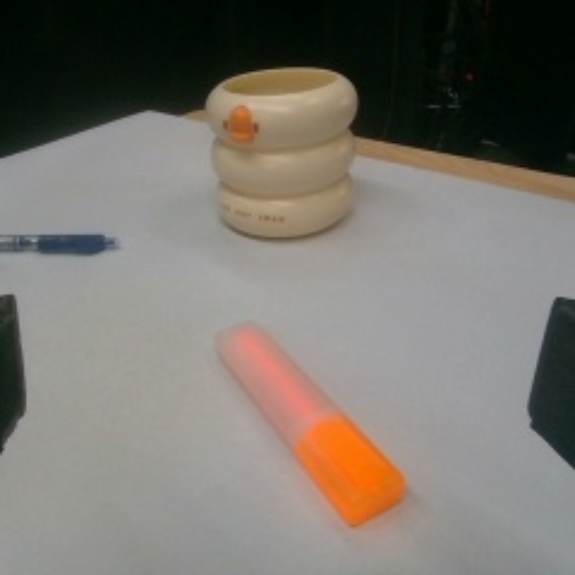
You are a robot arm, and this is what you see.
If the cup @ (281,111) and the blue pen @ (87,245) swapped places, on which side of the cup @ (281,111) would the blue pen @ (87,245) then be in the image, right or left?
Options: right | left
Answer: right
If this photo were rotated a quarter turn clockwise, would the highlighter @ (358,480) end up above or below the blue pen @ (87,245)?
Options: below | above
Answer: below
Moving straight from the camera at a steady speed, which of the blue pen @ (87,245) or the highlighter @ (358,480) would be reached sooner?
Options: the blue pen | the highlighter
Answer: the highlighter
If a robot cleared objects in order of distance from the camera, farthest first, would the blue pen @ (87,245) be cleared before the highlighter @ (358,480)?
Options: yes | no
Answer: yes
